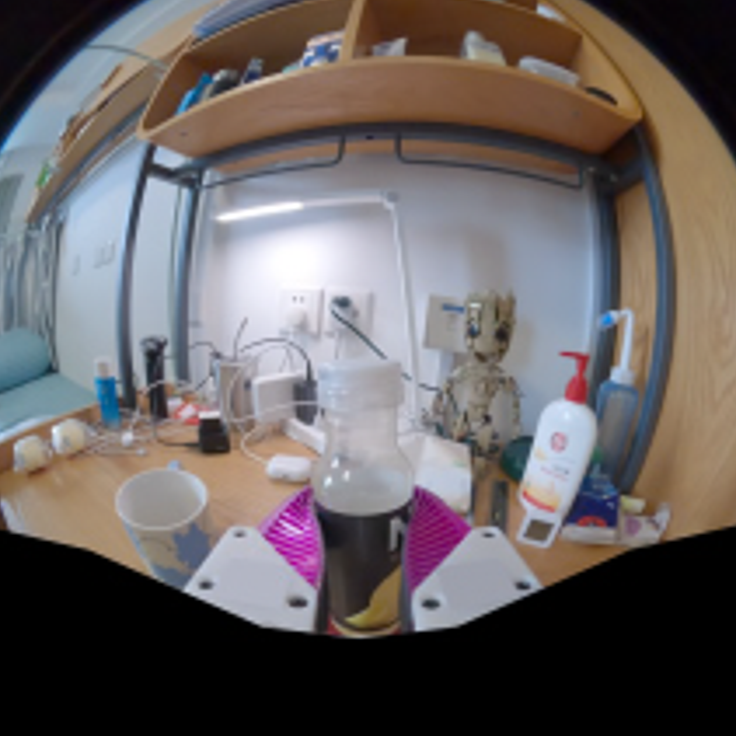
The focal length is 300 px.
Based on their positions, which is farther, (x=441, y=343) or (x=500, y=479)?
(x=441, y=343)

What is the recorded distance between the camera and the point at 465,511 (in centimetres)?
30.7

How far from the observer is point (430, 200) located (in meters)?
0.472

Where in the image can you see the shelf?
(388,95)

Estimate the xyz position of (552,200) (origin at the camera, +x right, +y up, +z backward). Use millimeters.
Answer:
(346, 307, -420)

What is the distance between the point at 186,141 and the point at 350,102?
300mm

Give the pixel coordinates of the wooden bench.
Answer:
[74, 524]

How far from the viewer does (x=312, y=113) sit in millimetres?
323

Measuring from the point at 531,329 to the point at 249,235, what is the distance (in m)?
0.578

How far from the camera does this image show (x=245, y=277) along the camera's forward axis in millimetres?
574

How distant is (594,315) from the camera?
1.417ft

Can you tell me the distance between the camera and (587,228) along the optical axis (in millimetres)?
414

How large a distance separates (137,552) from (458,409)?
471mm

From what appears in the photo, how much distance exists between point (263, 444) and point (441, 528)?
0.412 metres

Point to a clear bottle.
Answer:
[361,497]

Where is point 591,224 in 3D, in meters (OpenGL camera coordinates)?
(0.429, 0.269, -0.409)

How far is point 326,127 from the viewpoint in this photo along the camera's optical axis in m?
0.363

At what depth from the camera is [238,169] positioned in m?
0.502

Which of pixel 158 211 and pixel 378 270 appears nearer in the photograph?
pixel 378 270

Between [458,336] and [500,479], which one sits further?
[458,336]

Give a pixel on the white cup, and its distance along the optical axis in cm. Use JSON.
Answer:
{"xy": [165, 517], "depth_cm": 20.3}
